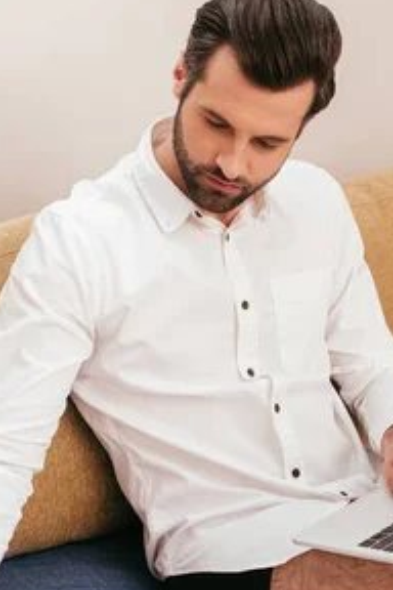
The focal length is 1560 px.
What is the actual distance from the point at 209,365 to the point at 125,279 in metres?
0.16

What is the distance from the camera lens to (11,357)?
6.34 feet

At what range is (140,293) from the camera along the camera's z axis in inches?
78.4

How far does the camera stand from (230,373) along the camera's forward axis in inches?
80.6

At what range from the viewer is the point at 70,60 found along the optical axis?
8.11 feet

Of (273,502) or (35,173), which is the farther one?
(35,173)

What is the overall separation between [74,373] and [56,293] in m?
0.10

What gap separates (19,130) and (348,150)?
68 cm

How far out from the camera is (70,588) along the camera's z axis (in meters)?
2.01

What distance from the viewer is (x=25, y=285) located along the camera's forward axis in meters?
1.96

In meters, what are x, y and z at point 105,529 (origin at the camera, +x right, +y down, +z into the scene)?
(-0.13, 0.33, 2.17)

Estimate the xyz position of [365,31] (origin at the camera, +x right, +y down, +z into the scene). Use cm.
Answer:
(30, -47, 279)

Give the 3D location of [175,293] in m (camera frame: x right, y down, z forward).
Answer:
(-0.03, 0.00, 2.02)

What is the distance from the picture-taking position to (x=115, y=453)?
2.05 m

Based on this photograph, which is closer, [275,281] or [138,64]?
[275,281]

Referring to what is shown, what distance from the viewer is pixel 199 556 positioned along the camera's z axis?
6.51ft

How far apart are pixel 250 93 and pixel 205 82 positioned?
0.06 metres

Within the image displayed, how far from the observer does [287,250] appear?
6.95 ft

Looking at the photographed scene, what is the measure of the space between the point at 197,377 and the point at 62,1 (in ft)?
2.39

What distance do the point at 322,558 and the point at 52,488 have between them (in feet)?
1.35
